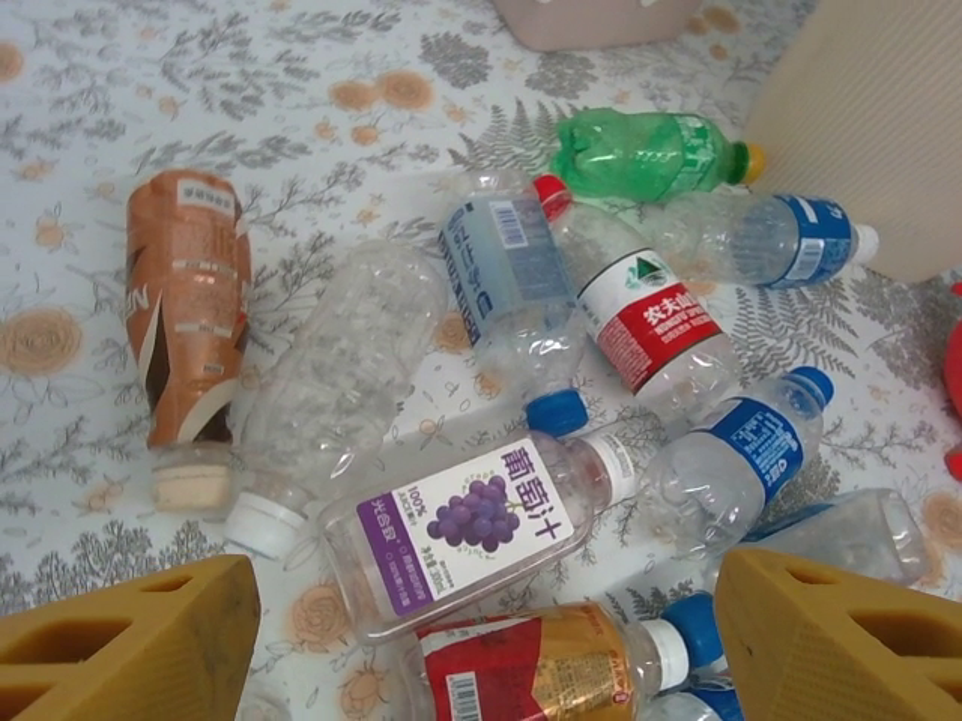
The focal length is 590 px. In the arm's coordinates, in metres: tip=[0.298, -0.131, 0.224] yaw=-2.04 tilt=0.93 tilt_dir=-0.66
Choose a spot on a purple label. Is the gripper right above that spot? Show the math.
Purple label: pixel (396, 555)
Where the gripper would land: (388, 626)
Gap right in the picture ≈ 0.002 m
Gap up in the picture ≈ 0.029 m
Picture right, in the arm's axes = (cos(yaw), sin(yaw)) = (cos(-2.04), sin(-2.04)) = (-0.452, -0.892)
Picture up, in the arm's axes = (-sin(yaw), cos(yaw)) = (0.892, -0.452)
Move = gap right × picture right + gap up × picture up = 0.002 × (-0.452, -0.892) + 0.029 × (0.892, -0.452) = (0.025, -0.015) m
Goal = tip + move = (0.298, -0.131) + (0.025, -0.015) = (0.323, -0.146) m
Length of the move = √(0.025² + (-0.015)²) = 0.029 m
Lined up (within 0.02 m)? 0.029 ≥ 0.02, so no
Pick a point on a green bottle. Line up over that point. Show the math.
Green bottle: pixel (647, 156)
Where the gripper would land: (388, 626)
Gap right in the picture ≈ 0.158 m
Gap up in the picture ≈ 0.290 m
Picture right, in the arm's axes = (cos(yaw), sin(yaw)) = (cos(-2.04), sin(-2.04)) = (-0.452, -0.892)
Picture up, in the arm's axes = (-sin(yaw), cos(yaw)) = (0.892, -0.452)
Move = gap right × picture right + gap up × picture up = 0.158 × (-0.452, -0.892) + 0.290 × (0.892, -0.452) = (0.187, -0.272) m
Goal = tip + move = (0.298, -0.131) + (0.187, -0.272) = (0.485, -0.403) m
Length of the move = √(0.187² + (-0.272)²) = 0.330 m
Lined up already (within 0.02 m)? 0.330 ≥ 0.02, so no
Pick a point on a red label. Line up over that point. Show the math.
Red label: pixel (663, 323)
Where the gripper would land: (388, 626)
Gap right in the picture ≈ 0.140 m
Gap up in the picture ≈ 0.149 m
Picture right, in the arm's axes = (cos(yaw), sin(yaw)) = (cos(-2.04), sin(-2.04)) = (-0.452, -0.892)
Picture up, in the arm's axes = (-sin(yaw), cos(yaw)) = (0.892, -0.452)
Move = gap right × picture right + gap up × picture up = 0.140 × (-0.452, -0.892) + 0.149 × (0.892, -0.452) = (0.070, -0.192) m
Goal = tip + move = (0.298, -0.131) + (0.070, -0.192) = (0.368, -0.323) m
Length of the move = √(0.070² + (-0.192)²) = 0.204 m
Lined up already (within 0.02 m)? 0.204 ≥ 0.02, so no
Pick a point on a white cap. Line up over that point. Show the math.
White cap: pixel (262, 526)
Where the gripper would land: (388, 626)
Gap right in the picture ≈ -0.057 m
Gap up in the picture ≈ 0.039 m
Picture right, in the arm's axes = (cos(yaw), sin(yaw)) = (cos(-2.04), sin(-2.04)) = (-0.452, -0.892)
Picture up, in the arm's axes = (-sin(yaw), cos(yaw)) = (0.892, -0.452)
Move = gap right × picture right + gap up × picture up = -0.057 × (-0.452, -0.892) + 0.039 × (0.892, -0.452) = (0.061, 0.033) m
Goal = tip + move = (0.298, -0.131) + (0.061, 0.033) = (0.359, -0.098) m
Length of the move = √(0.061² + 0.033²) = 0.069 m
Lined up already (within 0.02 m)? 0.069 ≥ 0.02, so no
